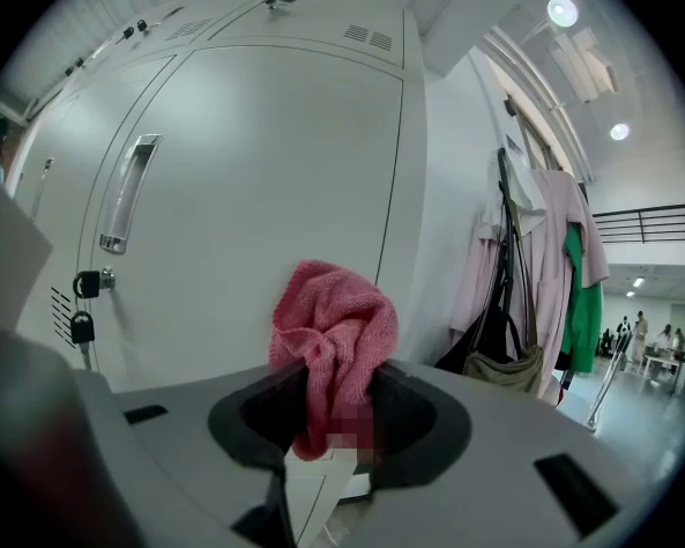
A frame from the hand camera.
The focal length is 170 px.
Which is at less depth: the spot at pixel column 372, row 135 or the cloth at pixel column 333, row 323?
Closer: the cloth at pixel column 333, row 323
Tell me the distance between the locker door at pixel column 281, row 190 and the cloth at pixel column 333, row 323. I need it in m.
About 0.095 metres, straight-line.
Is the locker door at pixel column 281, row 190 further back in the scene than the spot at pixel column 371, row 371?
Yes.
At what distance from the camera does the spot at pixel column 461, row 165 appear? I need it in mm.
Close to 689 millimetres.
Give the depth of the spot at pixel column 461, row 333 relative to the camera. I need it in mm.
About 629 millimetres.
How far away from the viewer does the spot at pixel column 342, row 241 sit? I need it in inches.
Around 4.7 inches.
